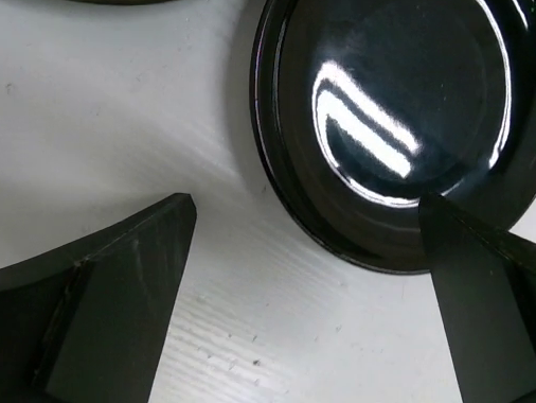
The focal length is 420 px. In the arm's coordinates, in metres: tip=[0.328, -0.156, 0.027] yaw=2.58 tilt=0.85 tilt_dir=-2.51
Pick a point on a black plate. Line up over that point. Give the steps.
Black plate: at (412, 75)
Where the gripper would land: (301, 199)
Gap right in the image: about 0.054 m
Gap up in the image: about 0.046 m
Image right, in the arm's axes = (cos(yaw), sin(yaw)) = (cos(2.58), sin(2.58)) = (-0.846, 0.533)
Image up, in the arm's axes = (-sin(yaw), cos(yaw)) = (-0.533, -0.846)
Move = gap right * image right + gap up * image up = 0.054 * (-0.846, 0.533) + 0.046 * (-0.533, -0.846) = (-0.070, -0.010) m
New position = tip + move = (0.328, -0.156) + (-0.070, -0.010) = (0.258, -0.166) m
Length of the move = sqrt((-0.070)^2 + (-0.010)^2) = 0.071 m
Lined up before the move (within 0.02 m)? 0.071 >= 0.02, so no
